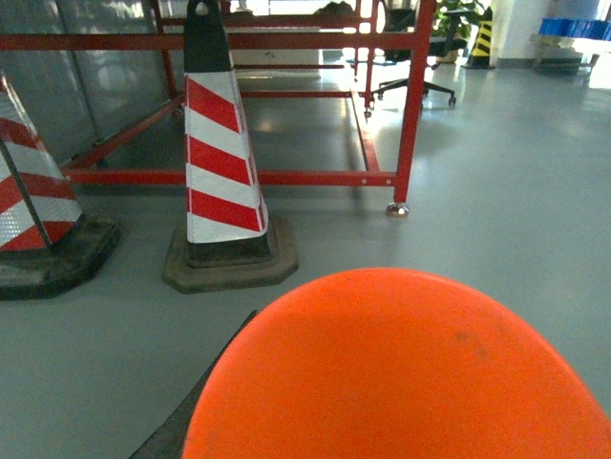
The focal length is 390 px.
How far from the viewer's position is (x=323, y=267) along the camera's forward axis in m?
1.100

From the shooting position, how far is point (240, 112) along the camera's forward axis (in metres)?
0.930

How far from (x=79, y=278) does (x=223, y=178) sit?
1.574ft

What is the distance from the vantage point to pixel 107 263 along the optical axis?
112.7 cm

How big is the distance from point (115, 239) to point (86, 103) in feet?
2.973

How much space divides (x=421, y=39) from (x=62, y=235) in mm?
1126

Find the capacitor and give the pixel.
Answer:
(410,363)

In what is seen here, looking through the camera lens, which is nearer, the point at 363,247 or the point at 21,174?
the point at 21,174

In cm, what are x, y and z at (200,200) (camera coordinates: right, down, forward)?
(-28.6, -9.6, 98.1)

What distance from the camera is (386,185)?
131.4cm

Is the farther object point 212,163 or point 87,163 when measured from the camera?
point 87,163

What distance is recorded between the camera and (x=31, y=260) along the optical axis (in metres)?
1.007

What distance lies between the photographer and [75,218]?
1.118 metres

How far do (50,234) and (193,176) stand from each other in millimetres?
424

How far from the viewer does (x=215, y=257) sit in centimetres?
105.3

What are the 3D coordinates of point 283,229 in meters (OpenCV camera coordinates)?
(-0.097, -0.025, 1.232)

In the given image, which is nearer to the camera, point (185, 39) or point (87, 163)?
point (185, 39)

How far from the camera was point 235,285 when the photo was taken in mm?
1019
